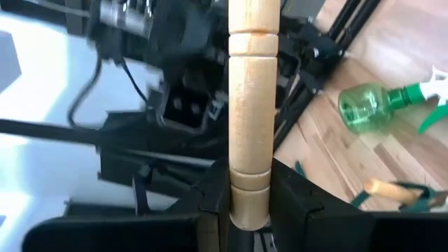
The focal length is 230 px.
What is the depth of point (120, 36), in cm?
18.1
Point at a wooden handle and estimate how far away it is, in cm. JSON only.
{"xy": [376, 187], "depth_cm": 22.8}
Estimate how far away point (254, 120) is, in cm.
8.1
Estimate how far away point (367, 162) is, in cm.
43.4
